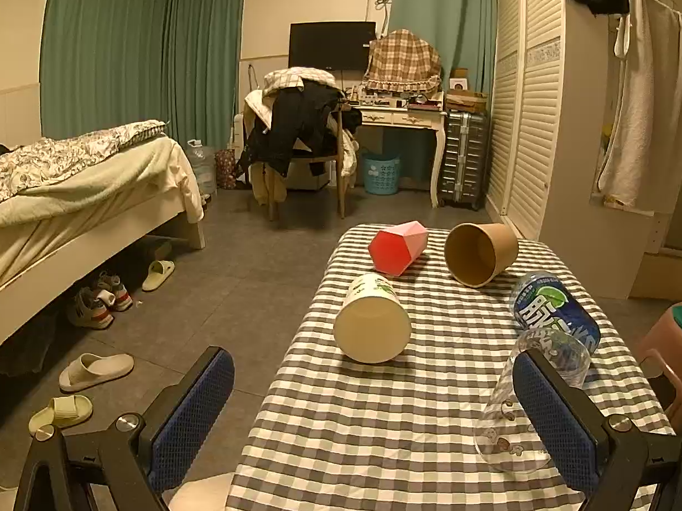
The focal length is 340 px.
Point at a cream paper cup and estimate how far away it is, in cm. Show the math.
Pixel: (371, 317)
Edges: (340, 306), (410, 336)
Span in pixels = √((410 − 340)² + (336 − 306)²) = 76 px
Actual span ≈ 7.0 cm
Depth = focal length × actual span ÷ span in pixels = 340 × 7.0 ÷ 76 = 31.3 cm
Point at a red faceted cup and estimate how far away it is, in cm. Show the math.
Pixel: (397, 247)
Edges: (382, 229), (413, 262)
Span in pixels = √((413 − 382)² + (262 − 229)²) = 45 px
Actual span ≈ 6.0 cm
Depth = focal length × actual span ÷ span in pixels = 340 × 6.0 ÷ 45 = 45.3 cm
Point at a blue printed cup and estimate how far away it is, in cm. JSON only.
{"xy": [554, 311], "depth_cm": 29.5}
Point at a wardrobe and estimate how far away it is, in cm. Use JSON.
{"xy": [541, 96], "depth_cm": 140.2}
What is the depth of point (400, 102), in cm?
228.2
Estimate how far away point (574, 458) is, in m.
0.063
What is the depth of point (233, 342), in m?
1.039
